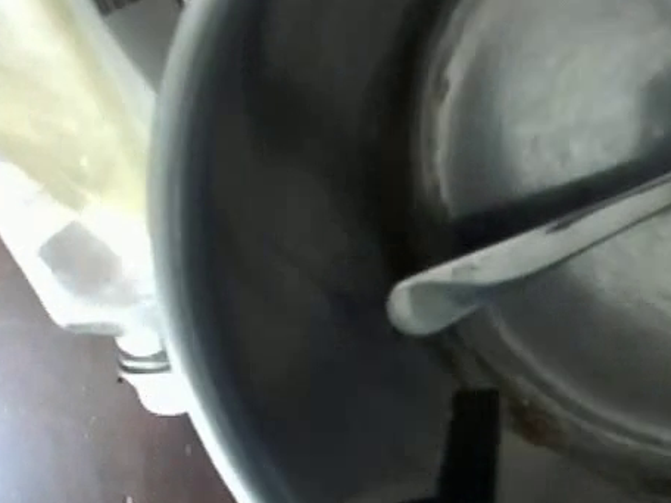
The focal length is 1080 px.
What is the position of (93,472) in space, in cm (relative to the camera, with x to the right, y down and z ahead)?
(-6.8, 6.4, 32.3)

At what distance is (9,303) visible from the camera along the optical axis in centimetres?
30.0

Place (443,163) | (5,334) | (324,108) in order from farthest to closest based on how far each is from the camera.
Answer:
(5,334), (443,163), (324,108)

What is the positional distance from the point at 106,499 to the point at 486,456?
214mm

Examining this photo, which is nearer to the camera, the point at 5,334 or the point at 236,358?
the point at 236,358

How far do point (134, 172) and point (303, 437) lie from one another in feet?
0.216

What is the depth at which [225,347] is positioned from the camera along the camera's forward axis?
18.1 centimetres

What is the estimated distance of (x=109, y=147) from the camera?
22.2 centimetres

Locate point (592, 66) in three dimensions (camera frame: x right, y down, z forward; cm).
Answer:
(5.0, -3.6, 20.7)

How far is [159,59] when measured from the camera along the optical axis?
222 millimetres

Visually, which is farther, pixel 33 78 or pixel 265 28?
pixel 33 78

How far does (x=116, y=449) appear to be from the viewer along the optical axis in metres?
0.315

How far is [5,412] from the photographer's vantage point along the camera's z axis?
1.053 ft

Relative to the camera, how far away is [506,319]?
9.24 inches

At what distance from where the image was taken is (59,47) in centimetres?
21.1

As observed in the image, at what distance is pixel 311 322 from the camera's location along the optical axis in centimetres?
20.2

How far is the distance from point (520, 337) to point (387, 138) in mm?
55

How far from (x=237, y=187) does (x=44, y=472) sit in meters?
0.179

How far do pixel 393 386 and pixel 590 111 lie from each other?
0.067 meters

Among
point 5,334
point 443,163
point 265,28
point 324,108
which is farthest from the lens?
point 5,334

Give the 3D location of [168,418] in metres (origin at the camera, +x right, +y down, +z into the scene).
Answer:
(-0.044, 0.046, 0.303)

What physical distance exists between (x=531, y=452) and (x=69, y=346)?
13.3 centimetres

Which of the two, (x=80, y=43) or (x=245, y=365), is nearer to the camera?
(x=245, y=365)
